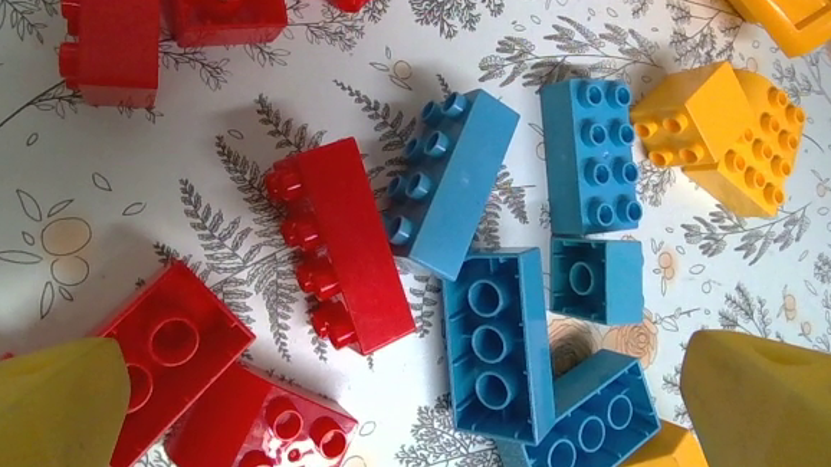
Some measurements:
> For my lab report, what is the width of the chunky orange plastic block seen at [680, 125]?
4.9 centimetres, roughly.
